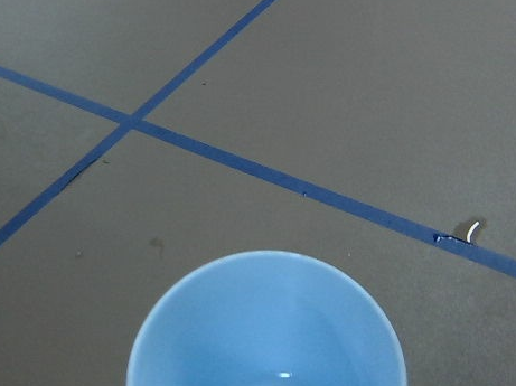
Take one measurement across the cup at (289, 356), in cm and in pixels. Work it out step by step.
True size: about 8.0 cm
Opposite edges: (130, 356), (402, 356)
Size in the image = 402 - 130 = 272 px
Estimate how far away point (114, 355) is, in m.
0.240
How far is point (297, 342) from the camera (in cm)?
19.6
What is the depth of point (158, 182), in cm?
31.2
